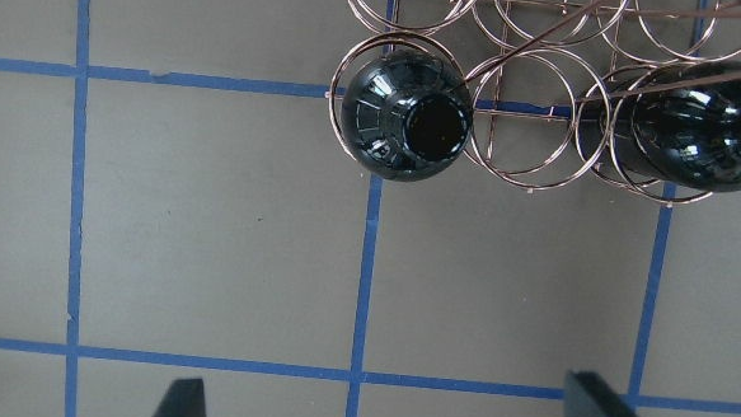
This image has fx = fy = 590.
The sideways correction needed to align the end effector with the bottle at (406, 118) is 14 mm to the right.
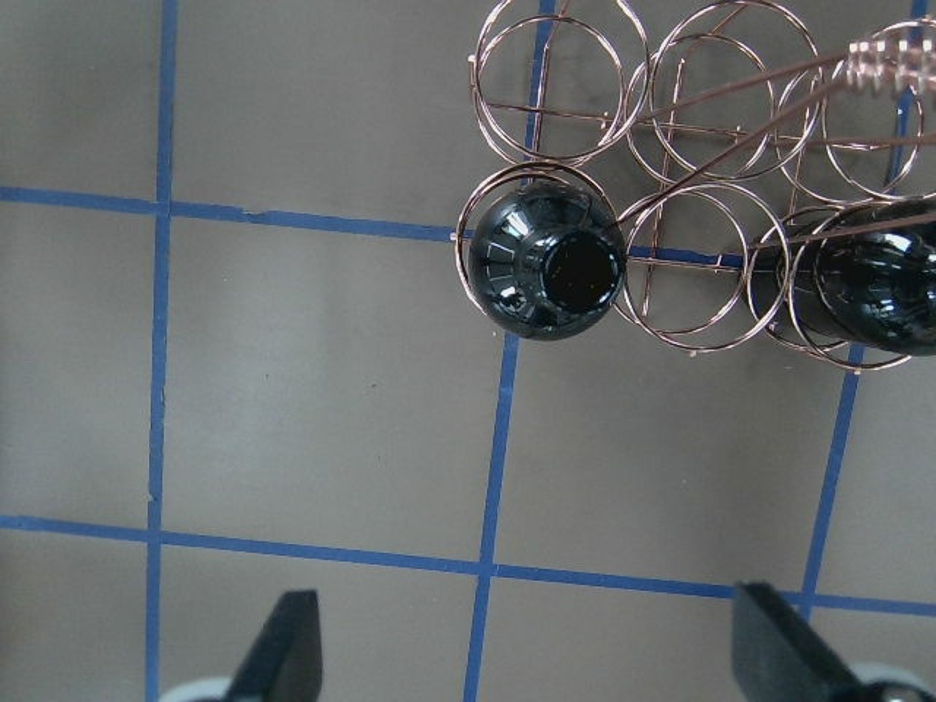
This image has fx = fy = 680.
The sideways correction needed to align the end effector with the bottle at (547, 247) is 11 mm to the right.
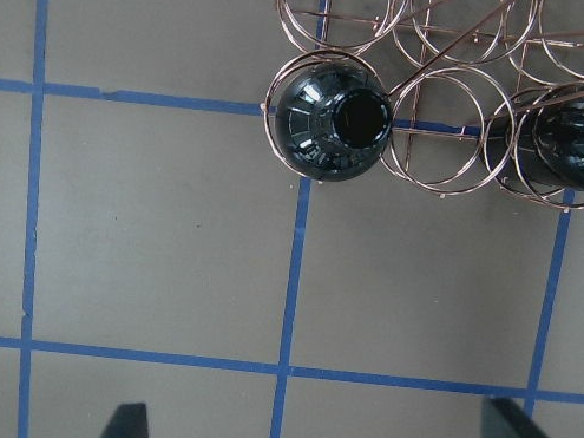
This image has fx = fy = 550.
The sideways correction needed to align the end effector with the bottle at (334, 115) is 15 mm to the right.
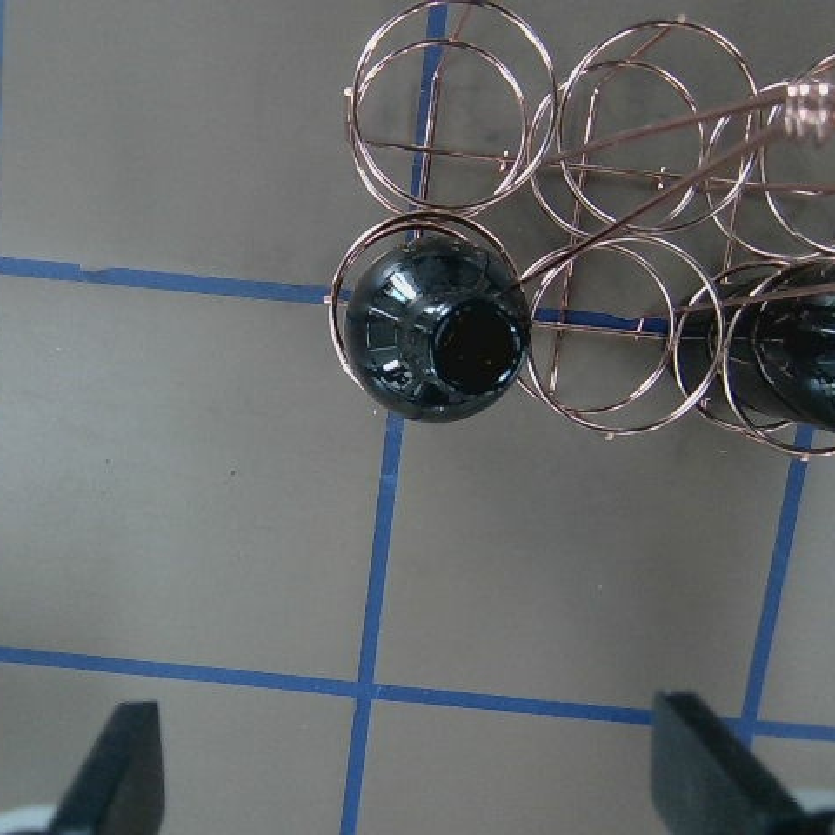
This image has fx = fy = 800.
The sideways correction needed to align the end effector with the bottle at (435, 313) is 13 mm to the right.
